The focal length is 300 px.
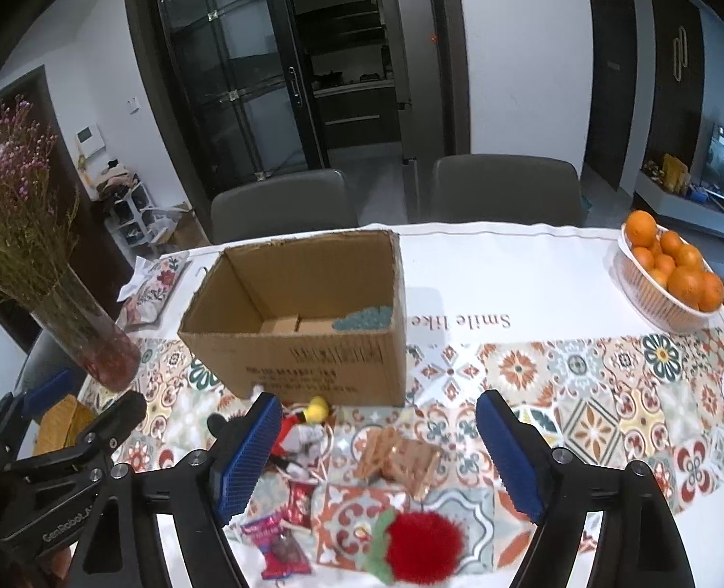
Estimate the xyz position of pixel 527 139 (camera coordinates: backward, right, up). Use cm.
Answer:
(-109.1, 73.8, 72.3)

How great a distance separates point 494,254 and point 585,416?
0.321m

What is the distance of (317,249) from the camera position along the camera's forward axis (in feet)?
1.193

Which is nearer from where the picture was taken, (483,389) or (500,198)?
(483,389)

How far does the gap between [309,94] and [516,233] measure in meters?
1.218

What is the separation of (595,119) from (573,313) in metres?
3.156

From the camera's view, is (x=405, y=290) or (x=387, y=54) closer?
(x=405, y=290)

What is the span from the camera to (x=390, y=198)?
2.227 meters

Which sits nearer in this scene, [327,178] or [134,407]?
[134,407]

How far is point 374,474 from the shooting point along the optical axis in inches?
10.28

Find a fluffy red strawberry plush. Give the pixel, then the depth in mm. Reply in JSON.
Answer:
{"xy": [415, 547], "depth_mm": 180}

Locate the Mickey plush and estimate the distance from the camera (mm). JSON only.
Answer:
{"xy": [302, 430], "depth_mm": 276}

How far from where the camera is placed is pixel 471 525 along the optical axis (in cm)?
22.4

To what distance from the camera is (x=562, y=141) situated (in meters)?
1.042

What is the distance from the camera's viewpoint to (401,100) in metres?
1.292

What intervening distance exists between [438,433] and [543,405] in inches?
5.41

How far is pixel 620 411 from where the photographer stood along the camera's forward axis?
259 mm

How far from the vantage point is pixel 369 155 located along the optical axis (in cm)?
299.3

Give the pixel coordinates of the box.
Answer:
[300,329]

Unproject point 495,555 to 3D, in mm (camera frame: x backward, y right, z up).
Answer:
(-194, 131, -261)
